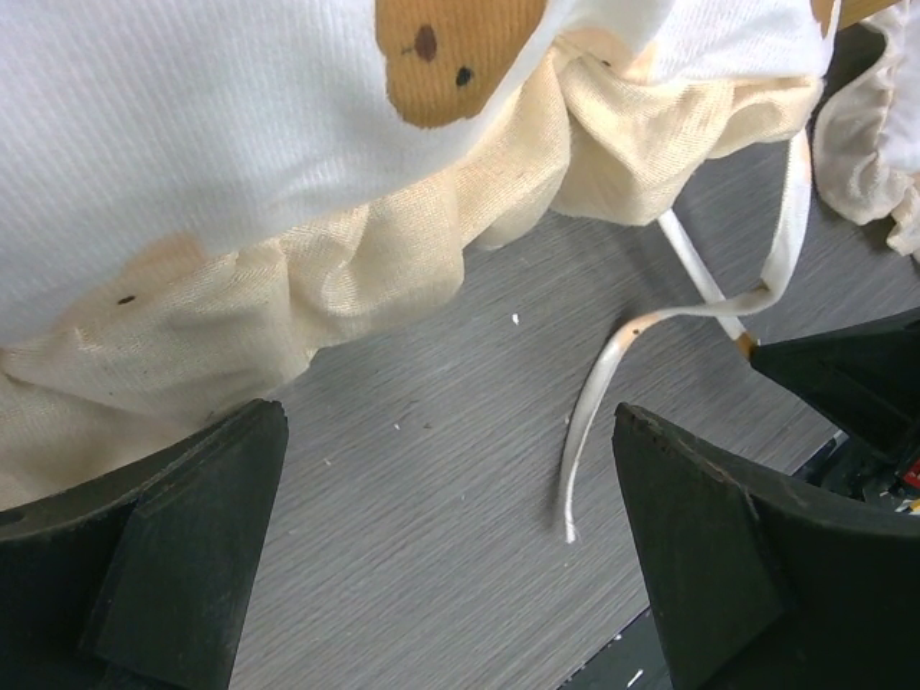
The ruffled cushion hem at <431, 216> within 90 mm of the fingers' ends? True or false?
True.
